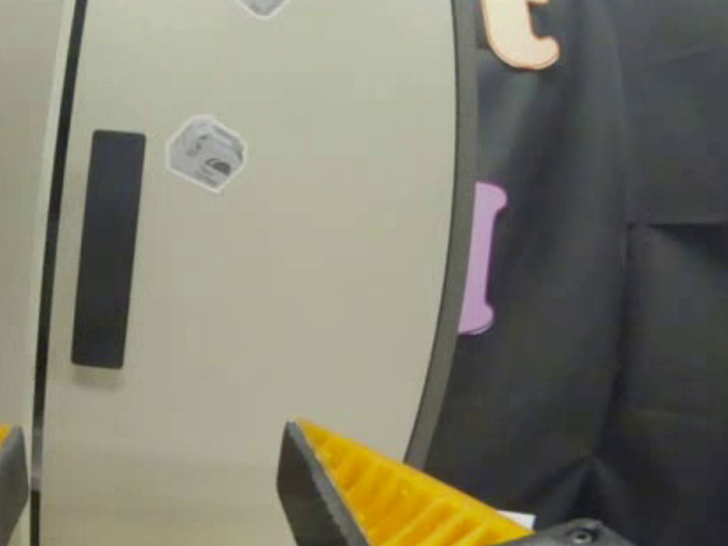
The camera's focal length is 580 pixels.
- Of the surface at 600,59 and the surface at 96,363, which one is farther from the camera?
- The surface at 600,59.
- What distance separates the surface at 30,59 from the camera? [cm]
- Roughly 26.2 centimetres.
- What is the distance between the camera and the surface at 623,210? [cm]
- Roughly 104.3 centimetres.
